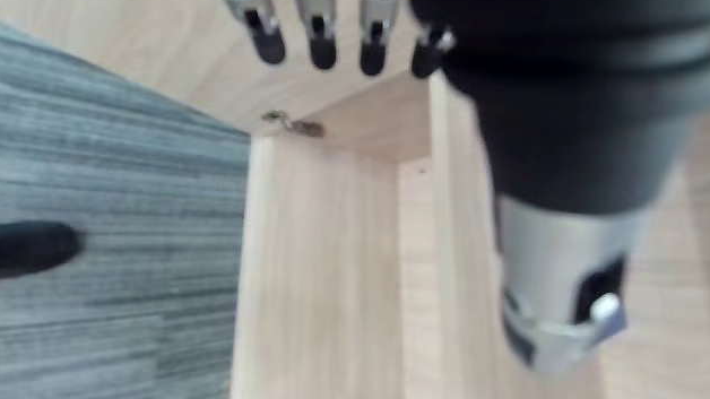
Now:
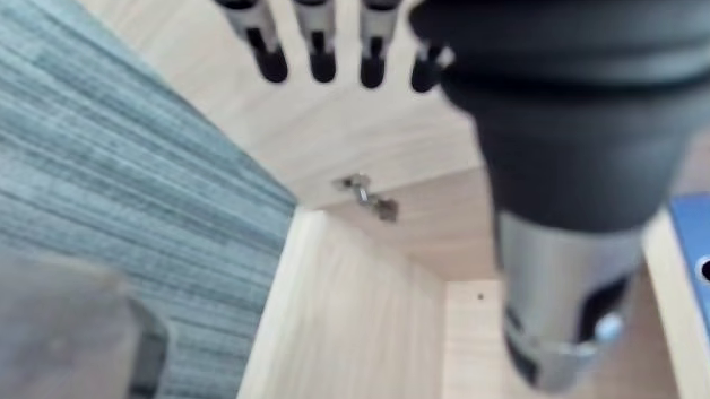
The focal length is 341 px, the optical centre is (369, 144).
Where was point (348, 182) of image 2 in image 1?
[273, 115]
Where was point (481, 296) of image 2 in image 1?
[421, 171]
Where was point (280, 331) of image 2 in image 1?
[257, 227]
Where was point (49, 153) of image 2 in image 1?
[35, 145]
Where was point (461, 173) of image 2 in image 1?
[342, 101]
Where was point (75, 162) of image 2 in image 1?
[57, 147]
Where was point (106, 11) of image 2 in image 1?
[19, 27]
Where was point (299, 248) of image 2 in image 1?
[258, 167]
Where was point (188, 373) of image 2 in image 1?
[198, 264]
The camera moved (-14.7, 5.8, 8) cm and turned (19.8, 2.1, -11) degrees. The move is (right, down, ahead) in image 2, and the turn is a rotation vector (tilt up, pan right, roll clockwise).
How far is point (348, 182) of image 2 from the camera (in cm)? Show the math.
Match in image 1: (273, 115)
Lens distortion: small
Corrected for the turn = (273, 115) rotated by (-19.8, -2.1, 11) degrees = (253, 214)
Shift in x = 253 − 348 = -95 px
Pixels from centre = 253 − 369 = -116 px
Depth = (focal length × move right − pixels from centre × move ahead) / shift = (341 × (-14.7) − (-116) × 8) / (-95) = (-5012.7 − (-928)) / (-95) = -4084.7 / (-95) = 43.0 cm
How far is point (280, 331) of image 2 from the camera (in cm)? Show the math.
Match in image 1: (257, 227)
Lens distortion: small
Corrected for the turn = (257, 227) rotated by (-19.8, -2.1, 11) degrees = (196, 341)
Shift in x = 196 − 280 = -84 px
Pixels from centre = 196 − 369 = -173 px
Depth = (focal length × move right − pixels from centre × move ahead) / shift = (341 × (-14.7) − (-173) × 8) / (-84) = (-5012.7 − (-1384)) / (-84) = -3628.7 / (-84) = 43.2 cm
